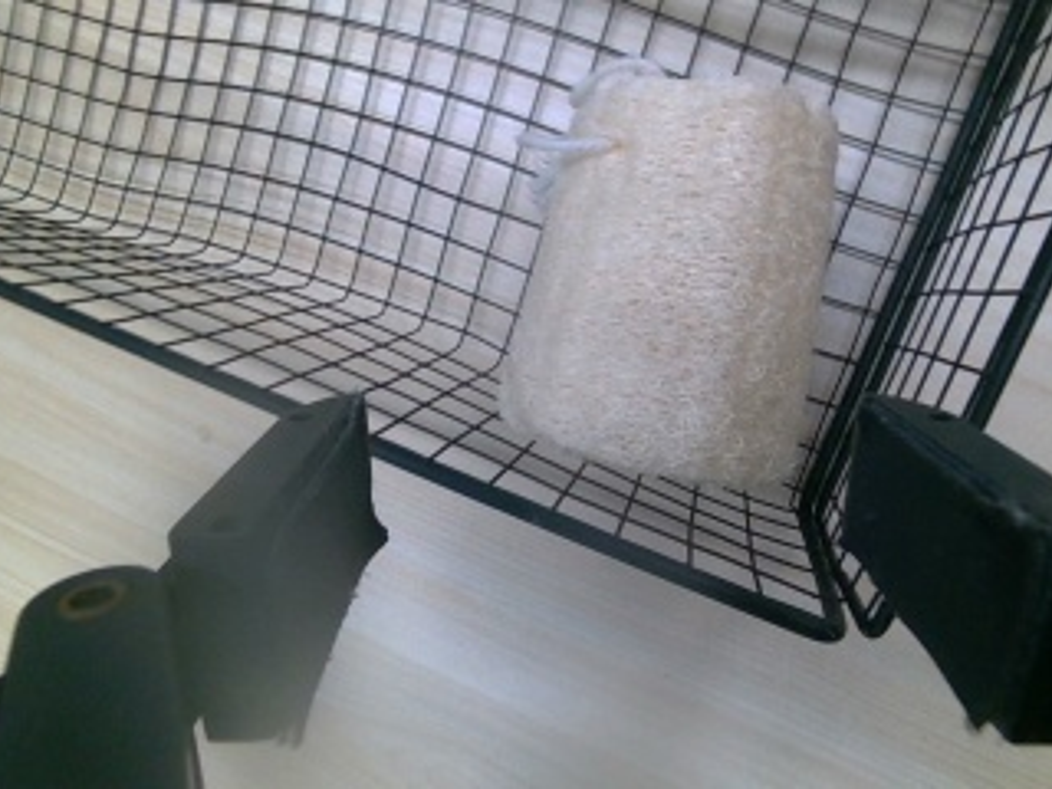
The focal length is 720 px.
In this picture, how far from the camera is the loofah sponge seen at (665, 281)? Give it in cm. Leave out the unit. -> 14
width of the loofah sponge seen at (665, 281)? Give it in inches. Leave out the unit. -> 2
